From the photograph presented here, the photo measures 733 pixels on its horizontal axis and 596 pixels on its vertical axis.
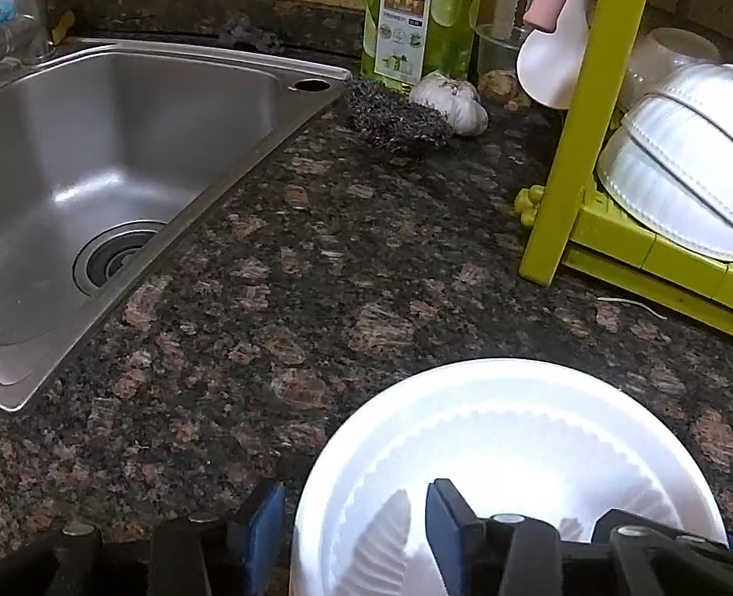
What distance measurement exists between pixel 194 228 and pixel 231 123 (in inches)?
12.06

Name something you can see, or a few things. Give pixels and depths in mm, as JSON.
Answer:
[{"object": "white plate", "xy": [513, 442], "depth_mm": 183}]

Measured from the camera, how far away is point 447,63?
50.2 centimetres

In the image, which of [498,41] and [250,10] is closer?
[498,41]

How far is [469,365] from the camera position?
181 mm

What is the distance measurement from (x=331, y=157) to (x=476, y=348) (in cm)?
21.0

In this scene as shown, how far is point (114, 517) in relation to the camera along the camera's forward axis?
0.715 feet

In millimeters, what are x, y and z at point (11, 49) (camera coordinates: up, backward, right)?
(317, -559, -428)

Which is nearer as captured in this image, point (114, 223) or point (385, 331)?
point (385, 331)

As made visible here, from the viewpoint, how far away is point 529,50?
375 millimetres

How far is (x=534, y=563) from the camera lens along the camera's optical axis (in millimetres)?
81

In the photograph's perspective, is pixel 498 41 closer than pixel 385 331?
No

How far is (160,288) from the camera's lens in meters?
0.321

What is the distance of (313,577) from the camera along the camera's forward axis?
0.127 metres

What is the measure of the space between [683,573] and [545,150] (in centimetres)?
45.4

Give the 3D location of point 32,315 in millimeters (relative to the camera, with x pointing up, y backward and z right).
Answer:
(-12, -571, -376)

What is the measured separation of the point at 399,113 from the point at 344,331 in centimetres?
20.9

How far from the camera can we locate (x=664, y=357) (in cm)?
31.6
